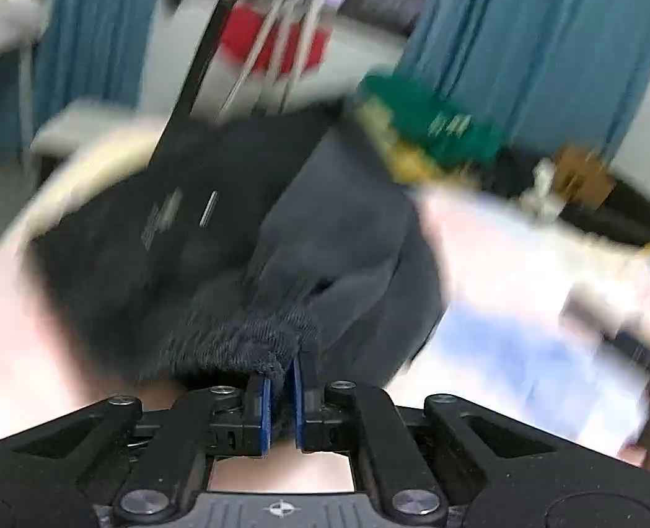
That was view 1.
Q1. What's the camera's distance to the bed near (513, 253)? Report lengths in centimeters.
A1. 79

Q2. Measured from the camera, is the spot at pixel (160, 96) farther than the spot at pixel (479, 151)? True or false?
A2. True.

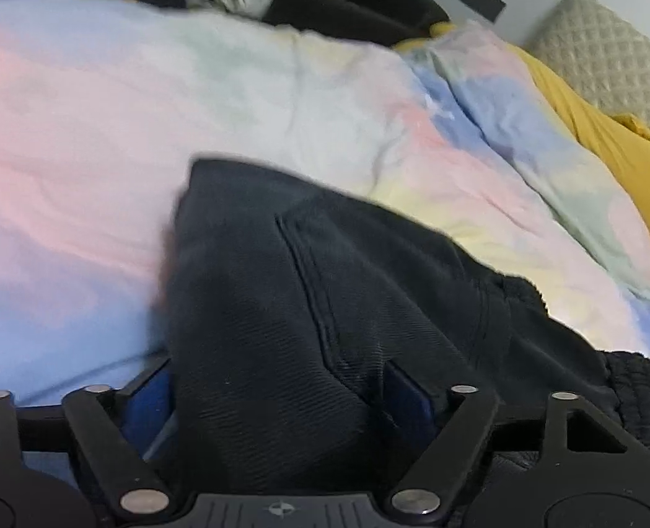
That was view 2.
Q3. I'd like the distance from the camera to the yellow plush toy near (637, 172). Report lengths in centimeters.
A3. 85

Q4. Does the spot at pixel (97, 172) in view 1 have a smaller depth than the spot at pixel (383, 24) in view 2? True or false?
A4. True.

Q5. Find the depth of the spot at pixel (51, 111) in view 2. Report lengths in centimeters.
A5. 32

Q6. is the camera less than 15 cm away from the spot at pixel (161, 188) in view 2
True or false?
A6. False.

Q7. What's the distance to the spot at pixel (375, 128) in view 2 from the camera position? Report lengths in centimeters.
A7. 61

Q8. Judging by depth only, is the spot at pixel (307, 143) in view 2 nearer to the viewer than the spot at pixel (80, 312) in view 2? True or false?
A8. False.

